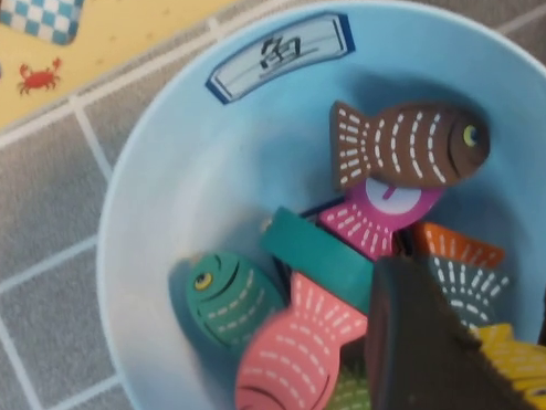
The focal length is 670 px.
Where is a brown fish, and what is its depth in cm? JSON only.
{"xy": [412, 144], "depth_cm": 17.1}
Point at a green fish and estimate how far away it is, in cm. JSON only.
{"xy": [224, 298], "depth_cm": 17.9}
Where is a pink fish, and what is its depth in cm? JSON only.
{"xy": [296, 354], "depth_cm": 16.6}
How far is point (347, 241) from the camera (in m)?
0.18
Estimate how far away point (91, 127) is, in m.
0.20
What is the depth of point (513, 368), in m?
0.11
